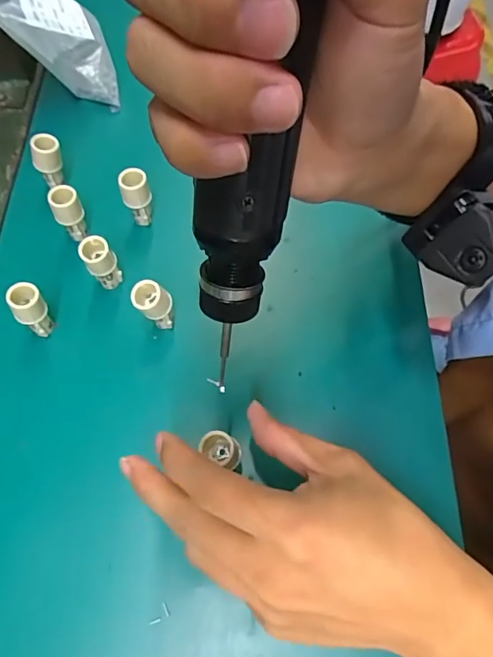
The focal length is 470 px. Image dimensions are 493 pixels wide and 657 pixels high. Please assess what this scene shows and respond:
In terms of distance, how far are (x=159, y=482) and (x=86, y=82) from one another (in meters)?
0.348

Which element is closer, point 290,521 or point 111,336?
point 290,521

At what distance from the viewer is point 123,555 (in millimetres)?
255

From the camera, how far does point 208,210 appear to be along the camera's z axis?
0.512ft

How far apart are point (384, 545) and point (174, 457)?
0.300ft

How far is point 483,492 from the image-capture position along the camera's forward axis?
0.319m

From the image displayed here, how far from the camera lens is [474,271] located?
214 millimetres

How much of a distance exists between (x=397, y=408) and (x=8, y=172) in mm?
344

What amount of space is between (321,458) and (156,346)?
146 millimetres

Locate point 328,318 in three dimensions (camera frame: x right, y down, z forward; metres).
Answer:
(0.057, -0.007, 0.335)

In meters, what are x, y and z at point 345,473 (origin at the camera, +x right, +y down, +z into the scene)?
(0.043, 0.063, 0.203)

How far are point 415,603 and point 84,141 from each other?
39.3cm

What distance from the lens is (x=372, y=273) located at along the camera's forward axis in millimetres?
344

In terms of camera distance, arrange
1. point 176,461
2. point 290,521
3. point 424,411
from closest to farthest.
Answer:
1. point 290,521
2. point 176,461
3. point 424,411

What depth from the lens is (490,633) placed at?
176 mm

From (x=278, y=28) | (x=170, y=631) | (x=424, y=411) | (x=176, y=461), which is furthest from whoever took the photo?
(x=424, y=411)

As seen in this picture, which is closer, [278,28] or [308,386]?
[278,28]

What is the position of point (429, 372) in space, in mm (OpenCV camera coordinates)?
(116, 28, 305)

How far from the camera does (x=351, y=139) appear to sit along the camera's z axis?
16.3 centimetres

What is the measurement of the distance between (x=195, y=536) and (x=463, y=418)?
9.70 inches

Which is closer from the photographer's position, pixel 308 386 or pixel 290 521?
pixel 290 521

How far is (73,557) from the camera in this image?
25.2 cm

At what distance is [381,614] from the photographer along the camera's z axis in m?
0.179
